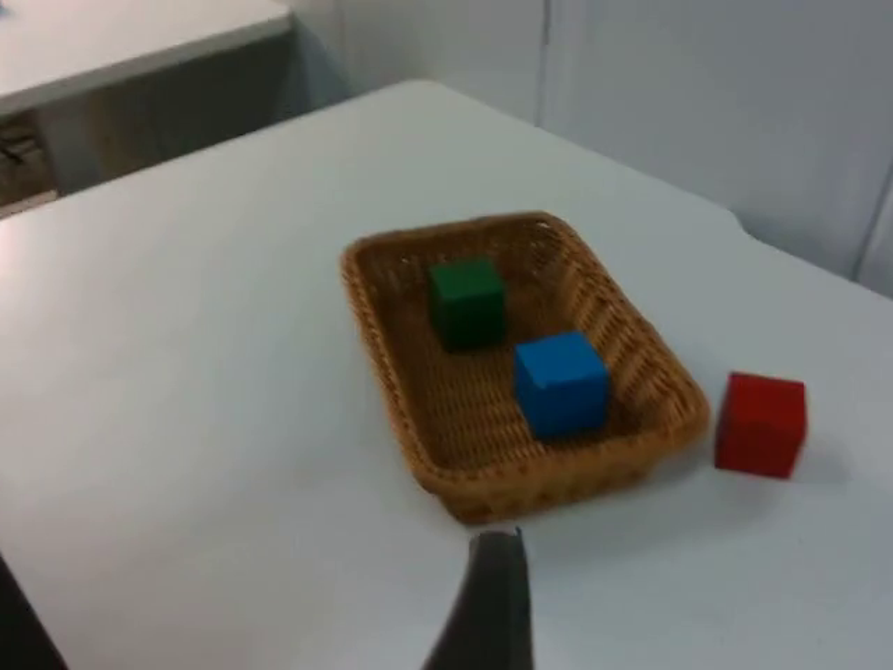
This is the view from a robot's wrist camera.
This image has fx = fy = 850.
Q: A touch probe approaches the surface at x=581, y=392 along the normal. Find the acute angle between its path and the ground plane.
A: 2°
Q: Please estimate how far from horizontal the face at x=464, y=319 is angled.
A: 90°
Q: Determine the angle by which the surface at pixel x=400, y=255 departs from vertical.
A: 14°
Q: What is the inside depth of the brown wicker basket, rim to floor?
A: 5.8 centimeters
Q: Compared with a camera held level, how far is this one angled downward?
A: 39°
